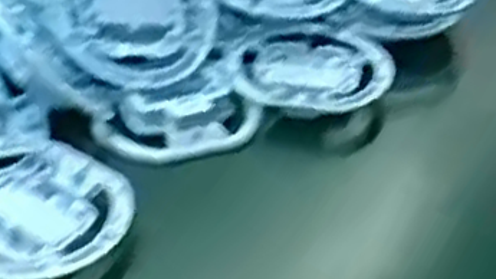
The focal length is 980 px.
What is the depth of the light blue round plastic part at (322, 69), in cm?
63.2
